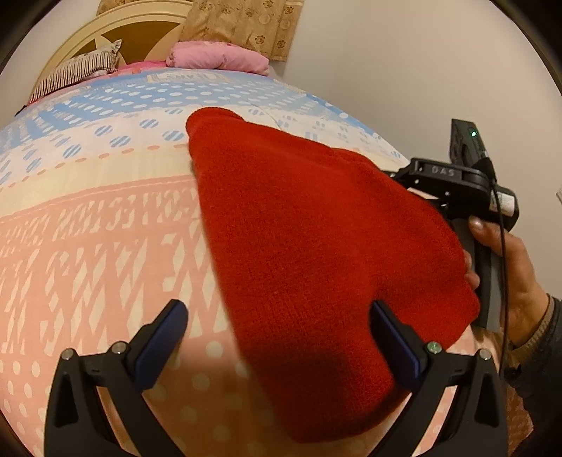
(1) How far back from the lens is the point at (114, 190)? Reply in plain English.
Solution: In this image, the depth of the point at (114, 190) is roughly 14.9 centimeters.
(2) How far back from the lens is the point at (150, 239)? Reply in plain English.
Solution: In this image, the depth of the point at (150, 239) is roughly 12.9 centimeters.
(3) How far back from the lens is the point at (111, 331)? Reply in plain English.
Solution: In this image, the depth of the point at (111, 331) is roughly 8.3 centimeters.
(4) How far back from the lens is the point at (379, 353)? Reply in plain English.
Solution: In this image, the depth of the point at (379, 353) is roughly 8.4 centimeters.
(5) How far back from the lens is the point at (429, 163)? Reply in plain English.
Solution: In this image, the depth of the point at (429, 163) is roughly 14.7 centimeters.
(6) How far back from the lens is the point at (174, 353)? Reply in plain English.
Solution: In this image, the depth of the point at (174, 353) is roughly 8.9 centimeters.
